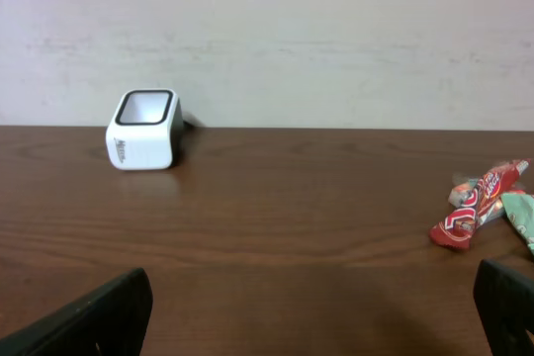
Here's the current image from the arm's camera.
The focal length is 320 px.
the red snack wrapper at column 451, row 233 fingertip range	11.2 in.
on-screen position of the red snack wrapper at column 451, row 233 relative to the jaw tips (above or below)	Above.
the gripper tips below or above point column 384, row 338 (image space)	Above.
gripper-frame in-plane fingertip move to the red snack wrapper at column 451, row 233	5.9 in right / 4.8 in down.
